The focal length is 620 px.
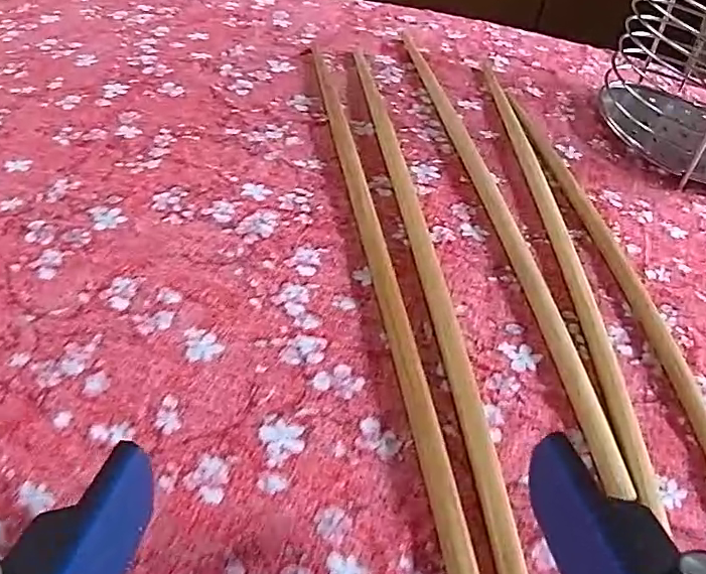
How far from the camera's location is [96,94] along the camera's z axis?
9.94 inches

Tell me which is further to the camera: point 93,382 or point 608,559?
point 93,382

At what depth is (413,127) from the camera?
264 mm

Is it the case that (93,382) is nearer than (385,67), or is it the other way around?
(93,382)

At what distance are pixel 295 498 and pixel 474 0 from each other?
1390mm

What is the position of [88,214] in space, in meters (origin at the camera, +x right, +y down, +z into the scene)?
(-0.091, -0.025, 0.199)

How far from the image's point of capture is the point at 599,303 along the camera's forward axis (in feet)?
0.670

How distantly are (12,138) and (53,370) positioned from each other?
0.122m

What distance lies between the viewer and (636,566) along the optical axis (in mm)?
73

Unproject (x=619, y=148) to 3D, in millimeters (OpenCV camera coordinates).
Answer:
(132, -68, 283)

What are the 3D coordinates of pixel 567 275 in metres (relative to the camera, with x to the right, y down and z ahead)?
(0.074, -0.004, 0.206)

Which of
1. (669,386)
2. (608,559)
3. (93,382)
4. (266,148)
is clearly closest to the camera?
(608,559)

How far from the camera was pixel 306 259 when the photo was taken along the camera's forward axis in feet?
0.650

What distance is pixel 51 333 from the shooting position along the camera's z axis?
16.4cm

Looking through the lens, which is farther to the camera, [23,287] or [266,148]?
[266,148]

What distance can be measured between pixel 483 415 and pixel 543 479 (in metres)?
0.056

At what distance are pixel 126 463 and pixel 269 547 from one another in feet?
0.159

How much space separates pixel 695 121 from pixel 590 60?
0.277 ft

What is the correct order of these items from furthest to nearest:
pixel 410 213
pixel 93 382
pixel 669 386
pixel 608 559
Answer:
pixel 410 213 > pixel 669 386 > pixel 93 382 > pixel 608 559

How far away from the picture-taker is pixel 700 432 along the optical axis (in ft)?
0.552

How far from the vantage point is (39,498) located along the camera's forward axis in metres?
0.130

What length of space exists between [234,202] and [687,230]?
19.2 cm

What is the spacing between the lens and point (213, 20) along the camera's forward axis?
31.4 centimetres
